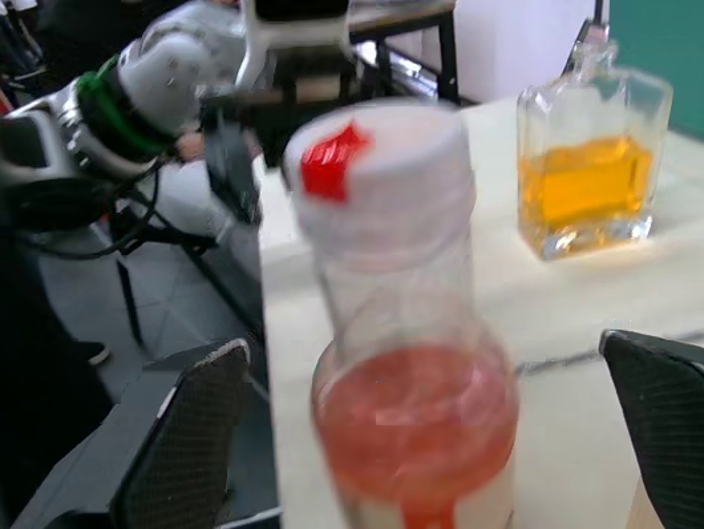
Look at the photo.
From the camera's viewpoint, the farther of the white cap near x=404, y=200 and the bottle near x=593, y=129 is the bottle.
